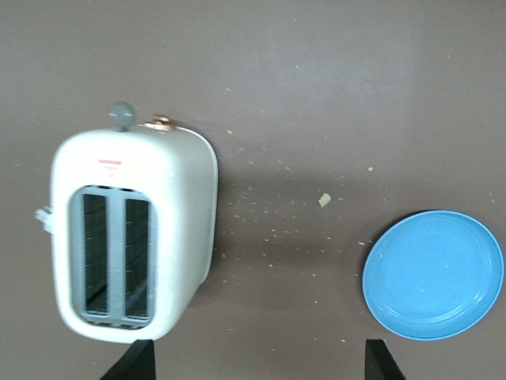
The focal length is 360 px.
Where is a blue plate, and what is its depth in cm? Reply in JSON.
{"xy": [434, 270], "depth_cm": 51.8}
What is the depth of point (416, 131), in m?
0.47
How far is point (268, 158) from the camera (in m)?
0.49
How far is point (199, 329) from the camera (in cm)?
55.2
